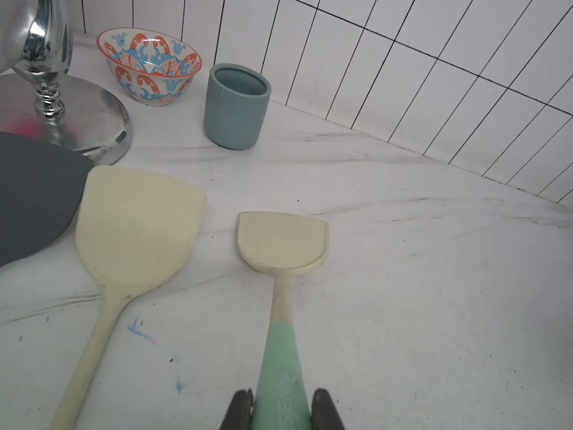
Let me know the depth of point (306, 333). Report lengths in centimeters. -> about 26.5 cm
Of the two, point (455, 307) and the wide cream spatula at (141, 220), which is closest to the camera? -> the wide cream spatula at (141, 220)
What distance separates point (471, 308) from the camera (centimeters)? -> about 35.9 cm
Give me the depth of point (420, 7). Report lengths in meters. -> about 0.477 m
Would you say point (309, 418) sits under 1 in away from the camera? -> no
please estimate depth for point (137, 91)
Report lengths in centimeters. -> about 36.9 cm
